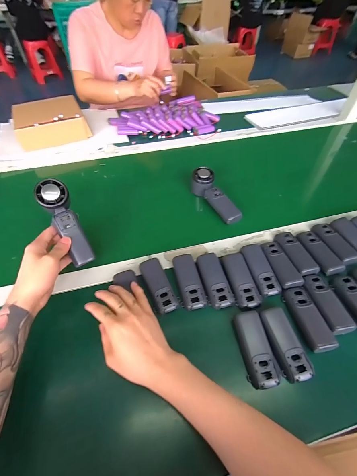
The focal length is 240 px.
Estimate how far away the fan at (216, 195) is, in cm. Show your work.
Edges: (194, 169), (231, 224)
Actual size ≈ 15.6 cm
Apparent size = √((231 − 194)² + (224 − 169)²) = 66 px
Depth = focal length × actual size ÷ apparent size = 240 × 15.6 ÷ 66 = 56.7 cm
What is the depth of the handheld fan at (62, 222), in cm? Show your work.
Edges: (44, 179), (91, 261)
Actual size ≈ 17.8 cm
Apparent size = √((91 − 44)² + (261 − 179)²) = 95 px
Depth = focal length × actual size ÷ apparent size = 240 × 17.8 ÷ 95 = 45.0 cm
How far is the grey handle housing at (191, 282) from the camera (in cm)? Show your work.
Edges: (180, 255), (197, 309)
Actual size ≈ 10.5 cm
Apparent size = √((197 − 180)² + (309 − 255)²) = 57 px
Depth = focal length × actual size ÷ apparent size = 240 × 10.5 ÷ 57 = 44.2 cm
